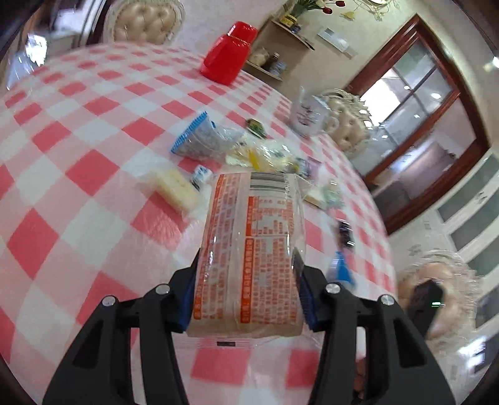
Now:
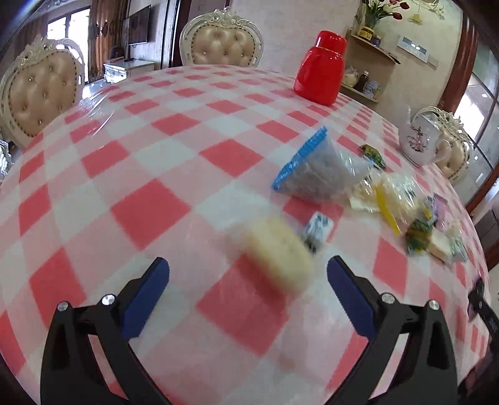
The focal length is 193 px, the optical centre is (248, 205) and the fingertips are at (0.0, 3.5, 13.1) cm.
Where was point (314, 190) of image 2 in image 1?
[199, 152]
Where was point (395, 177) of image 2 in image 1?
[269, 143]
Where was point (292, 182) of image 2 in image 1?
[184, 147]
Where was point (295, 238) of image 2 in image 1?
[184, 179]
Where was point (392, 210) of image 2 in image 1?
[261, 165]
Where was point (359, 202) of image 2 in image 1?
[234, 160]
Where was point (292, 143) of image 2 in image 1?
[187, 119]
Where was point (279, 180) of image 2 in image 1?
[176, 146]
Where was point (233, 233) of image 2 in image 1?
[146, 179]
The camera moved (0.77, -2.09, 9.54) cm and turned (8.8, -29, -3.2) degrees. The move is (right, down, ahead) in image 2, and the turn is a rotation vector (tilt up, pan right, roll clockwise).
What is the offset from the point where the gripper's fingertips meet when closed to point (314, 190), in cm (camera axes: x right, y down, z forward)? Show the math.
Same point in image 1: (199, 152)
Lens distortion: too large to triangulate
Depth ≈ 17.6 cm
Right of the camera ≈ 6.3 cm
Down from the camera ≈ -1.4 cm
From the fingertips = (right, down, depth) − fingertips = (6.3, -1.4, 17.6) − (0.0, 3.5, 13.1) = (6.3, -4.9, 4.5) cm
Between the fingers? no
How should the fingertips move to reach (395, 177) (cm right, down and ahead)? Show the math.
Same point in image 1: (269, 143)
Lens distortion: too large to triangulate
Depth ≈ 20.2 cm
Right of the camera ≈ 19.9 cm
Down from the camera ≈ -3.7 cm
From the fingertips = (right, down, depth) − fingertips = (19.9, -3.7, 20.2) − (0.0, 3.5, 13.1) = (19.9, -7.2, 7.1) cm
Between the fingers? no
